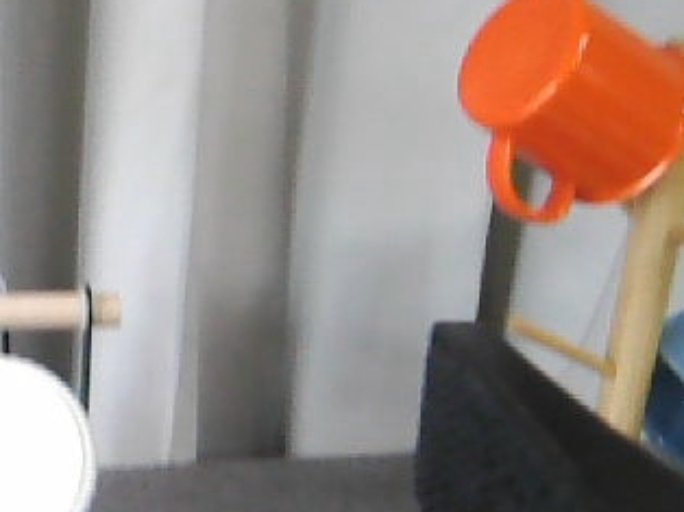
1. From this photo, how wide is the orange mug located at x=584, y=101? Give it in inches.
Approximately 3.5 in
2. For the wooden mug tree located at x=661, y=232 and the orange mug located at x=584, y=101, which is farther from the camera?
The wooden mug tree
